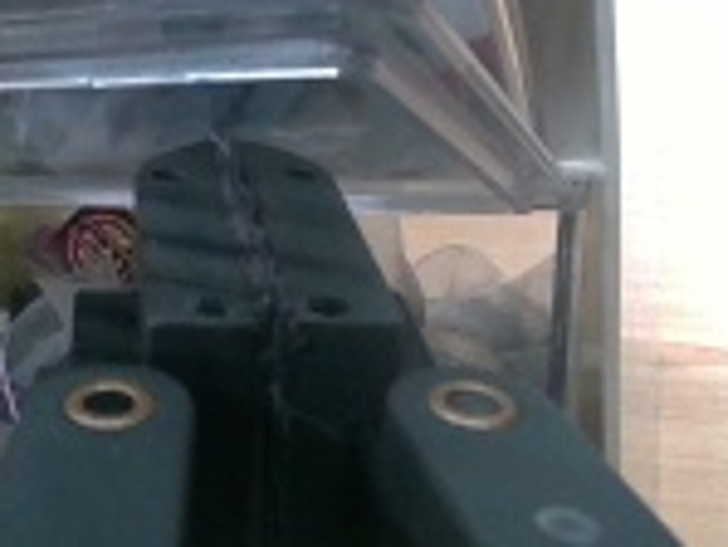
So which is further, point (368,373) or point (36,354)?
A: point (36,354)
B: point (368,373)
A
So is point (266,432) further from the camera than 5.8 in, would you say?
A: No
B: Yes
A
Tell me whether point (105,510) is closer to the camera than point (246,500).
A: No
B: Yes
B
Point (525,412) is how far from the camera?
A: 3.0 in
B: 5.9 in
A
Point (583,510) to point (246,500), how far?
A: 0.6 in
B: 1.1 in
B
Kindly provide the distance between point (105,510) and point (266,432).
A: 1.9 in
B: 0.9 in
B
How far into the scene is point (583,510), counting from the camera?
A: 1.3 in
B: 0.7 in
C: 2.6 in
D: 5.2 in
C
